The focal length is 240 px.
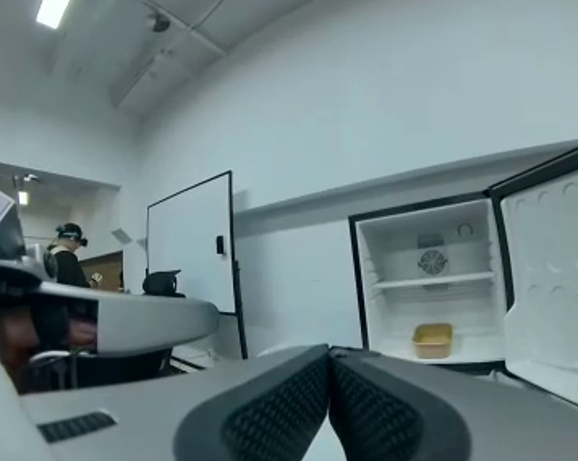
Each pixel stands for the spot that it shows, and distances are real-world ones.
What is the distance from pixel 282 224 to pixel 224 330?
889 millimetres

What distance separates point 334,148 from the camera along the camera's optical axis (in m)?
1.26

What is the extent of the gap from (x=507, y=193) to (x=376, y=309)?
1.600 feet

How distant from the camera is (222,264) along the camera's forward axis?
1.49 metres

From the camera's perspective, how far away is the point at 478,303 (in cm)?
61.6

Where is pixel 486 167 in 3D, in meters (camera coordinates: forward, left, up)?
(0.880, -0.898, 0.293)

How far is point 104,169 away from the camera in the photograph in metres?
2.51

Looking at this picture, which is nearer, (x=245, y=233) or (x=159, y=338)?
(x=159, y=338)

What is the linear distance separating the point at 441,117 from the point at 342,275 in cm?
96.2

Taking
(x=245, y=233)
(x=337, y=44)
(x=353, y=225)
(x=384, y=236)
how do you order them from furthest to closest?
1. (x=245, y=233)
2. (x=337, y=44)
3. (x=384, y=236)
4. (x=353, y=225)

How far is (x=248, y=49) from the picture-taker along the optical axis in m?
1.80

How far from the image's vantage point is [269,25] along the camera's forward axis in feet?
5.56

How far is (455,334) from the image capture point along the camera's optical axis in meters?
0.64

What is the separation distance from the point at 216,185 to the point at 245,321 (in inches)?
38.25

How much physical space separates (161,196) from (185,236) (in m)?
0.88

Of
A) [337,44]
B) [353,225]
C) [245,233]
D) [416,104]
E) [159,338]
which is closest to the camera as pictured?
[159,338]

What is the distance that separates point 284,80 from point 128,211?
230.8 centimetres

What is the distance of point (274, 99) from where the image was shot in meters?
1.55

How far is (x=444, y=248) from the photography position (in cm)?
69.4

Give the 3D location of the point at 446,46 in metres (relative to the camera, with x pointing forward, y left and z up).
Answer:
(0.904, -0.773, 0.960)

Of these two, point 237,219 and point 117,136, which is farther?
point 117,136

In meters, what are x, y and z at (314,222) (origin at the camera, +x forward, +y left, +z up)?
(1.450, -0.153, 0.048)

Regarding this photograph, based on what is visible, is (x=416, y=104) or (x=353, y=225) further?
(x=416, y=104)
